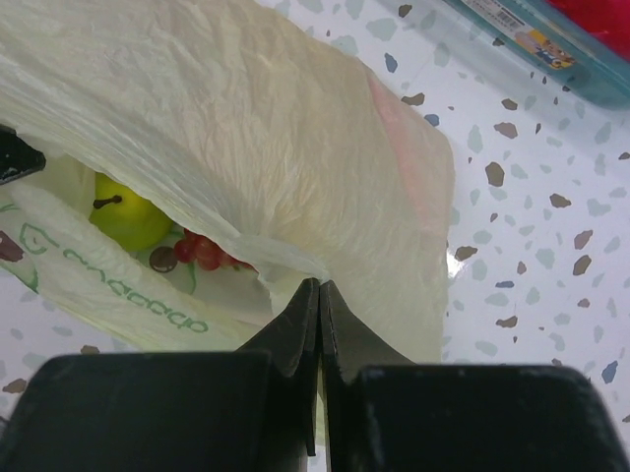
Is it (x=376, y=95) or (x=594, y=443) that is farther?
(x=376, y=95)

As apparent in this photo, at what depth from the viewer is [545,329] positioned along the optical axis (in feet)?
1.112

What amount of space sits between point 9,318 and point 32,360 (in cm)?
4.0

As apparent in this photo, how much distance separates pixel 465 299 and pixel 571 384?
0.320 meters

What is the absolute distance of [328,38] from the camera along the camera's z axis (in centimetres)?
30.7

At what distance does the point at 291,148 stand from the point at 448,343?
21.2 centimetres

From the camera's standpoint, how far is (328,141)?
289 millimetres

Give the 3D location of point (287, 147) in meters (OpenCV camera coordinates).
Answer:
(-0.025, -0.067, 0.276)

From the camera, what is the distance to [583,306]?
33.8 cm

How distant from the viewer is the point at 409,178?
0.311 metres

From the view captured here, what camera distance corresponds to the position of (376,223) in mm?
298

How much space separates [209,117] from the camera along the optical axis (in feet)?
0.842

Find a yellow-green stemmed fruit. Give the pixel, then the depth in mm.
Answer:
[129,218], 268 mm

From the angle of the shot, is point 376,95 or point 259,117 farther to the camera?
point 376,95

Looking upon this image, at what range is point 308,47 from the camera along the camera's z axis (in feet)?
0.978

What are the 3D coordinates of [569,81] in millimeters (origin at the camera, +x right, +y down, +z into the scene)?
(196, -128, 303)

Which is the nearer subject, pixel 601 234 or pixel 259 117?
pixel 259 117

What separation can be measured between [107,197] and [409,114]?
23.1 cm
